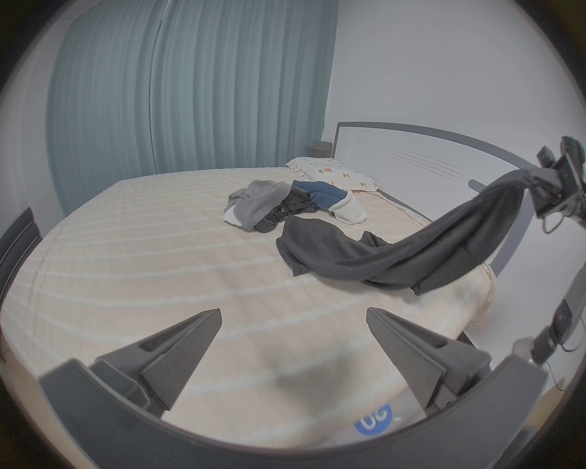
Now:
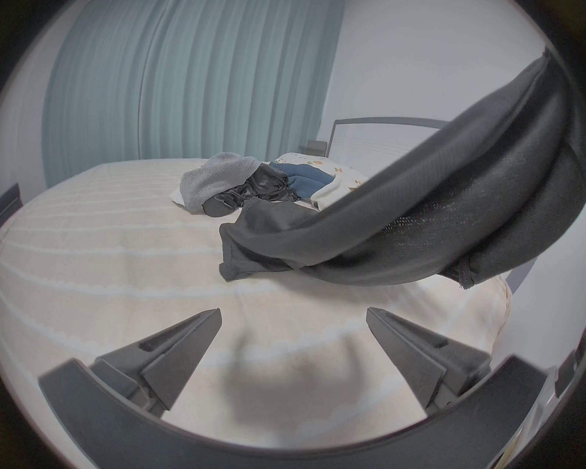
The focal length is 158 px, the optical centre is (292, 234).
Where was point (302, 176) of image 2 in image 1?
[321, 192]
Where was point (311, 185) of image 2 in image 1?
[329, 199]
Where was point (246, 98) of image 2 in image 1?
[252, 107]
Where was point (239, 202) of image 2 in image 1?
[278, 218]
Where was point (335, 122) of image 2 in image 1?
[338, 124]
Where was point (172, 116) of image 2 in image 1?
[183, 129]
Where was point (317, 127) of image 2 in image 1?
[321, 128]
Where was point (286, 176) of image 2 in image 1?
[308, 193]
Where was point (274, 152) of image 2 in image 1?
[282, 155]
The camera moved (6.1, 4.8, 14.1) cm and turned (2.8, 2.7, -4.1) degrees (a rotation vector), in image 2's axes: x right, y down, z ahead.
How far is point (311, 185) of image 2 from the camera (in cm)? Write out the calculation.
In image 1: (329, 199)
Lens distortion: small
Without the rotation = (329, 199) rotated by (-2.8, -2.7, 4.1) degrees = (323, 210)
Disparity in y = 210 - 185 = 25 px
Pixels from centre = 210 - 234 = -24 px
Depth = (focal length * move down - pixels from centre * move ahead) / disparity = (158 * 4.8 - (-24) * 14.1) / 25 = (758.4 - (-338.4)) / 25 = 1096.8 / 25 = 43.9 cm
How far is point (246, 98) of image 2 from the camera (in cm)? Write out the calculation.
In image 1: (252, 107)
Lens distortion: too large to triangulate
Estimated depth ~ 108.3 cm
